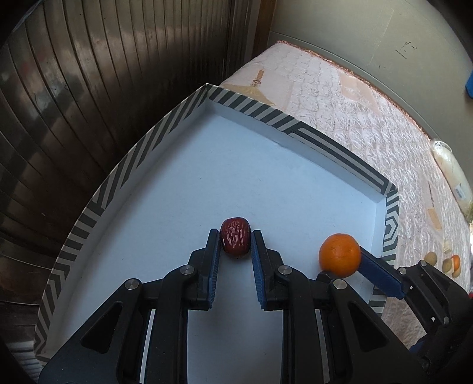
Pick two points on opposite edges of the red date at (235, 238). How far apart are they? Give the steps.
True size: about 2.7 cm
Opposite edges: (235, 217), (235, 258)
Size in pixels = 258 - 217 = 41 px
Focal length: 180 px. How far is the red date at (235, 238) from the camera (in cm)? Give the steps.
Distance = focal length * true size / size in pixels = 180 * 2.7 / 41 = 11.9 cm
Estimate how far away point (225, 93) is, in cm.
16.1
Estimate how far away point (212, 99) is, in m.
0.172
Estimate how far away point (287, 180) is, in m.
0.158
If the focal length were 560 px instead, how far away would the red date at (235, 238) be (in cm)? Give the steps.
Distance = focal length * true size / size in pixels = 560 * 2.7 / 41 = 36.9 cm
